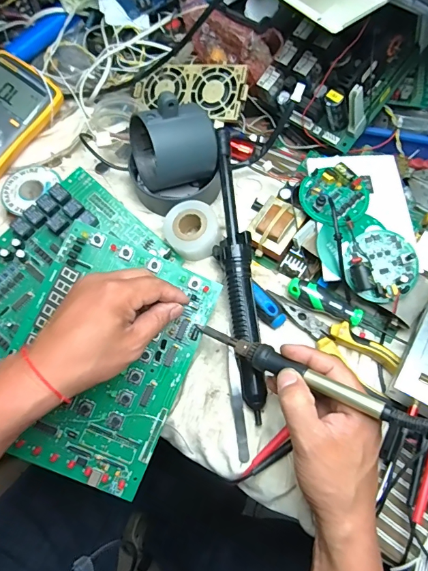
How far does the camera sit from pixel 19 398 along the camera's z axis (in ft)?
0.92

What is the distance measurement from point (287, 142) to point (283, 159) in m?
0.03

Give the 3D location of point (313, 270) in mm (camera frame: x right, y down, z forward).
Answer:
(105, -16, 423)

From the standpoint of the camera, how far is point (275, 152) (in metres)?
0.52

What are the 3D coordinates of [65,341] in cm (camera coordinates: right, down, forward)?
(-10.9, 4.1, 29.3)

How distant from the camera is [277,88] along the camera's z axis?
464 mm

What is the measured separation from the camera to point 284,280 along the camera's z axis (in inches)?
17.00

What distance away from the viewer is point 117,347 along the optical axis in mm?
304

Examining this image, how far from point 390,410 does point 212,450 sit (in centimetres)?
17.7

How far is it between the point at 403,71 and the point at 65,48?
0.43 meters

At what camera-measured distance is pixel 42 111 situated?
19.10 inches

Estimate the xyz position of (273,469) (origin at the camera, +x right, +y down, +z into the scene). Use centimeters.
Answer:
(5.4, 16.7, 36.2)

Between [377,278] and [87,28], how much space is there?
505mm

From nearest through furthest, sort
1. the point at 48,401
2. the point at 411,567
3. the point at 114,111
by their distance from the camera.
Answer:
the point at 48,401 → the point at 411,567 → the point at 114,111

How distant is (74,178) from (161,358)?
22.6 centimetres

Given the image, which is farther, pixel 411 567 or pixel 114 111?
pixel 114 111

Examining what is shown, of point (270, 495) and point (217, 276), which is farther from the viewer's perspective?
point (217, 276)

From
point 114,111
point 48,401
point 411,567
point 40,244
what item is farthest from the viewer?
point 114,111

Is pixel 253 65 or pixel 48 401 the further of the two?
pixel 253 65

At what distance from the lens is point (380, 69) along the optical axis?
43.7 centimetres

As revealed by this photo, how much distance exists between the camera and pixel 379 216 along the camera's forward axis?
1.382 ft

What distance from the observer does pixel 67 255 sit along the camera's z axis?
1.255 feet

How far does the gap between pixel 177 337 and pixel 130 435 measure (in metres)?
0.10
